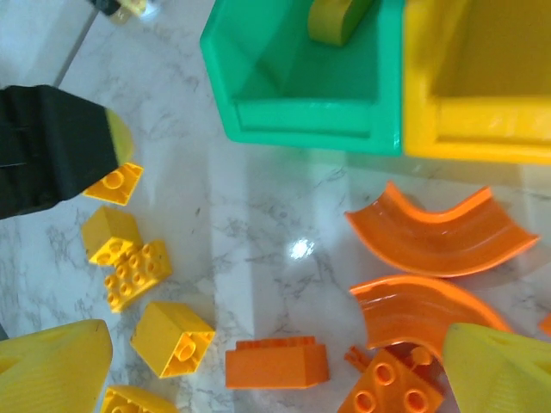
The along-axis distance from the fingertips to the orange brick located at column 278, row 363 works out to 0.052m.
Before approaching the orange brick located at column 278, row 363, the arm must first move 0.000m right and 0.069m down.
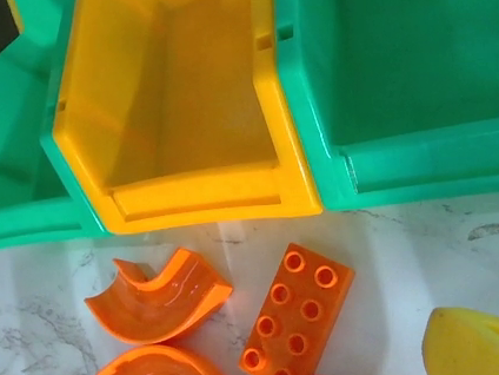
The along-axis distance from the fingertips to the yellow-orange bin located at column 171, row 53 works out to 0.247m.
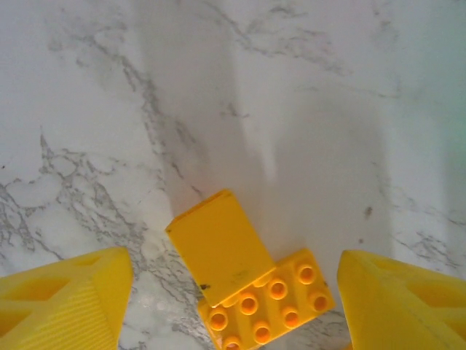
The along-axis distance from the fingertips to the studded brick located at column 271, row 310 works out to 0.021m.
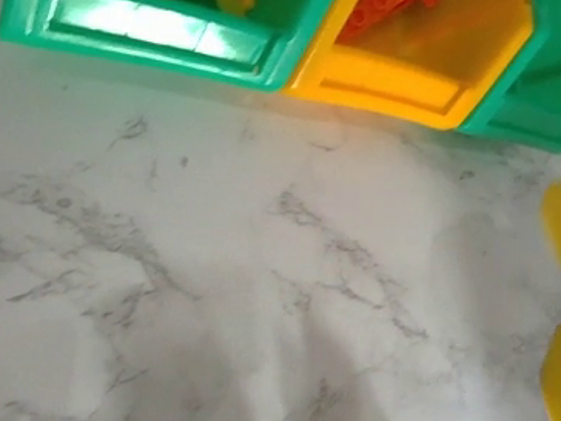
The along-axis distance from the fingertips to the yellow bin located at column 406, row 88 works out to 0.212m.
